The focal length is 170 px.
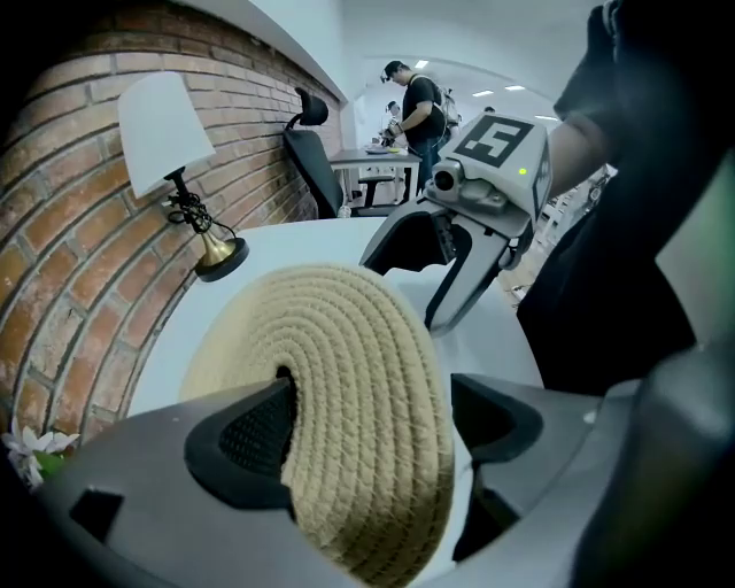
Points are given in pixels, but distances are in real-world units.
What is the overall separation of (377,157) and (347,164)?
0.829ft

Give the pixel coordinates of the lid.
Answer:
(345, 380)

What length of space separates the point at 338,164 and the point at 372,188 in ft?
1.43

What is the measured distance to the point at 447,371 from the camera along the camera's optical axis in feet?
0.58

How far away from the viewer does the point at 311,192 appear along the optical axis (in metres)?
0.73

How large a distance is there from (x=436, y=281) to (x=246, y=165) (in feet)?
2.28

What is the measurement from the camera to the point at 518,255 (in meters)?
0.12

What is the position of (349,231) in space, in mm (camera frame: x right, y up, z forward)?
(-46, 136, 369)

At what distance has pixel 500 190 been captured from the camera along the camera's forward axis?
0.337 feet

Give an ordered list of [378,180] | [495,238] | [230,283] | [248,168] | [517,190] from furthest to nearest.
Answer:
[378,180] → [248,168] → [230,283] → [495,238] → [517,190]

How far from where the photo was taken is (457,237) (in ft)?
0.46

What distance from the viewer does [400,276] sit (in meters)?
0.28

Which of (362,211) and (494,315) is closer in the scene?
(494,315)

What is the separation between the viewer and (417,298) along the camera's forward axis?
0.830 ft

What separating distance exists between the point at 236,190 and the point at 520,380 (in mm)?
783

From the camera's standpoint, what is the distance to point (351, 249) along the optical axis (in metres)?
0.32

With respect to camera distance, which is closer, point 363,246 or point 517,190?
point 517,190

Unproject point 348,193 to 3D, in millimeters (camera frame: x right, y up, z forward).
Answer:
(-324, 1473, 2349)
